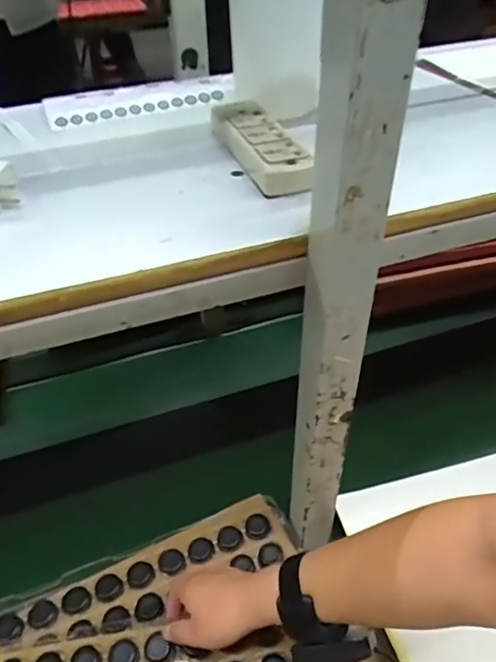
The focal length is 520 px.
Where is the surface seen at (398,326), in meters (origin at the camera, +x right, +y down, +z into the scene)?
(0.289, -0.008, 1.004)

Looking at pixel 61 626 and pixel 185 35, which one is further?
pixel 185 35

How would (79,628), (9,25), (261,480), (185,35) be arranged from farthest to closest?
(9,25) → (261,480) → (185,35) → (79,628)

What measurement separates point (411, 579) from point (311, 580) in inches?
3.39

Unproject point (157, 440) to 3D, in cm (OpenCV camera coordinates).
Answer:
(-15.4, 18.5, 88.3)

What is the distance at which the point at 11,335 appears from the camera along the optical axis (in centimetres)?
35.6

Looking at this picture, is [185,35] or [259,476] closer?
[185,35]

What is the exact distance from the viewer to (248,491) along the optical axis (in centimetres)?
71.0

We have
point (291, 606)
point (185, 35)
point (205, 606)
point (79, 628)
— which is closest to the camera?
point (291, 606)

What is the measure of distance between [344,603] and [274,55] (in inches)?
18.98

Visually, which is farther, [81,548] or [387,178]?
[81,548]

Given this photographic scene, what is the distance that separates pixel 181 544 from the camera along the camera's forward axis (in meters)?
0.620

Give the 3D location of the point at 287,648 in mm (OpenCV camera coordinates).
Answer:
(39, 316, 520)

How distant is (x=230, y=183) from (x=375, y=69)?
0.674ft

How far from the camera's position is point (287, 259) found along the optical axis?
393 millimetres

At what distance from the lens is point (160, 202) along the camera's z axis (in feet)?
1.516

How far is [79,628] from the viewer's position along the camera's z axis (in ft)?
1.802

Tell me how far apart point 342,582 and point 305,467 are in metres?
0.128

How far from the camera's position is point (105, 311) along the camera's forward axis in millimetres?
368

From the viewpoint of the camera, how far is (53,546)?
677mm

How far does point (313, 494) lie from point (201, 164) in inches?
14.06

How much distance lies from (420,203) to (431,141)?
13.7 centimetres

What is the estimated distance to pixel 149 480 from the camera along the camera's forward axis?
2.338 ft
